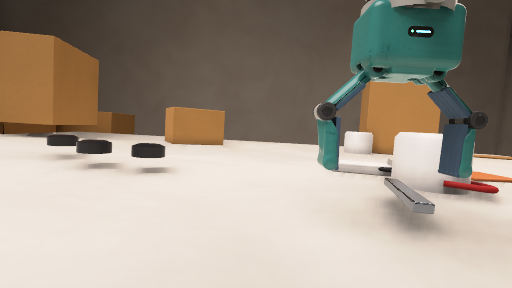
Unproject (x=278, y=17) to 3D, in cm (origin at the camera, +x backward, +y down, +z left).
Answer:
(-313.4, -143.1, -25.4)

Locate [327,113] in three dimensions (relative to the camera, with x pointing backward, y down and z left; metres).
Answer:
(-0.222, -0.024, -0.057)

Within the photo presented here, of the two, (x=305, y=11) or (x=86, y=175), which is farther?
(x=305, y=11)

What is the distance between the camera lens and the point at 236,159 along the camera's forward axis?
2.398ft

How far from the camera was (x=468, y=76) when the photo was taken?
339.2cm

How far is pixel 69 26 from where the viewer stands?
2938mm

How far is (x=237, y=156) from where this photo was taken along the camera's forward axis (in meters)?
0.806

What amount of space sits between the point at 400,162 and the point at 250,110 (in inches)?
107.77

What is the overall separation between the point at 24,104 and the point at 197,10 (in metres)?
2.424

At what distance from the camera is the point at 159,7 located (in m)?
3.009

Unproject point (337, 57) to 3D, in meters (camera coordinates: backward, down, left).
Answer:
(-3.226, -1.007, -0.949)

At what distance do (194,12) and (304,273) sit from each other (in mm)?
3331

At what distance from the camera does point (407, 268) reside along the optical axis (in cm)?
18.4

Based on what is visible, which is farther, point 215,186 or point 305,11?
point 305,11

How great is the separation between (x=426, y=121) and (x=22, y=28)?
3772 mm

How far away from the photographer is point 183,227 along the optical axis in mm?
232

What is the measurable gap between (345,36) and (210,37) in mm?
1553

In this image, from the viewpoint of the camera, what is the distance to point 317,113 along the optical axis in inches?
8.94

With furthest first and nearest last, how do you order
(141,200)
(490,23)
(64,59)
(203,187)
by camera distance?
(490,23)
(64,59)
(203,187)
(141,200)

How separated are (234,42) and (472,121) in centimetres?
312.2

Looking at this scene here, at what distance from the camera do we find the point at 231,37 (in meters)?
3.100

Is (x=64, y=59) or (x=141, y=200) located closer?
(x=141, y=200)

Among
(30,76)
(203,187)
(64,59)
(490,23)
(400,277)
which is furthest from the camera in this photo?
(490,23)
